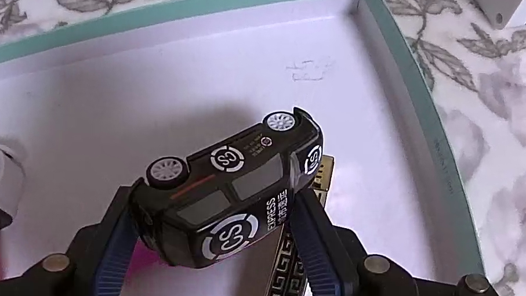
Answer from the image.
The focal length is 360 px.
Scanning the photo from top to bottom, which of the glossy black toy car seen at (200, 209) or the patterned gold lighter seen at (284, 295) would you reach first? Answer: the glossy black toy car
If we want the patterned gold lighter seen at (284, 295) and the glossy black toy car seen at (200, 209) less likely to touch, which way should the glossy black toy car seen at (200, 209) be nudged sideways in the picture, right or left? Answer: left
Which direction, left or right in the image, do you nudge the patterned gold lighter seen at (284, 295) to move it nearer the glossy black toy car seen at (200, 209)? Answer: left
